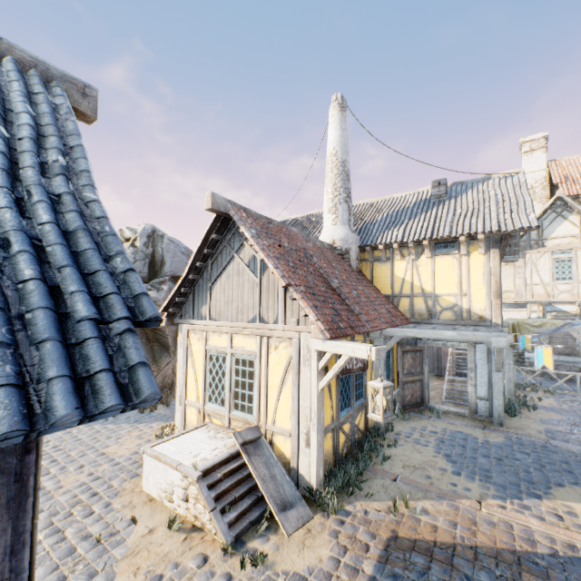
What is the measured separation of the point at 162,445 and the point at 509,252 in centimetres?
1608

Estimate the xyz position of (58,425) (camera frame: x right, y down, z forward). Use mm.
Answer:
(-985, 572, 1233)

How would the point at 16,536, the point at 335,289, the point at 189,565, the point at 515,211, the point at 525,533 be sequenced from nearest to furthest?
the point at 16,536, the point at 189,565, the point at 525,533, the point at 335,289, the point at 515,211

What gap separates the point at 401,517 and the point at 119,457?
6026mm

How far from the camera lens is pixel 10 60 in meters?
2.89

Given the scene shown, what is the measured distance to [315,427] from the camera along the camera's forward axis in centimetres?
530

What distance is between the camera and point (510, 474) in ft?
20.3

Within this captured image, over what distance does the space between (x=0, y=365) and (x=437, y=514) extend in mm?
6313

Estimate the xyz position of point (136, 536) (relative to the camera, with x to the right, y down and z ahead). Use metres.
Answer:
(-2.32, 3.71, 4.39)

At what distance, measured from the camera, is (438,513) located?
16.3ft

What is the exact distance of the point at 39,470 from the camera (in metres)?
1.91

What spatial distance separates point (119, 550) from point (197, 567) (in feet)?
4.00

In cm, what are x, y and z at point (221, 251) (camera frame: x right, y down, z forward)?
(-168, -94, 705)

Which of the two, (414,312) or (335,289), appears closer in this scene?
(335,289)

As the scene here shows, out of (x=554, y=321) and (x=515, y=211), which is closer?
(x=515, y=211)

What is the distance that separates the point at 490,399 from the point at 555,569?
585 cm

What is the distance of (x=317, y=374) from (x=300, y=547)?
248cm

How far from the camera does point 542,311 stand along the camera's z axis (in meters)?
16.3

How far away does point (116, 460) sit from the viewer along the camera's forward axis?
6.51 meters

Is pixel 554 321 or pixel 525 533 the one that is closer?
pixel 525 533

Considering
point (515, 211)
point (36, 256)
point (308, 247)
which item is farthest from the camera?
point (515, 211)

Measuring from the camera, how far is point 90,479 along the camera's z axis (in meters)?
5.79

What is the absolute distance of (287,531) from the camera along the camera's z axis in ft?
14.5
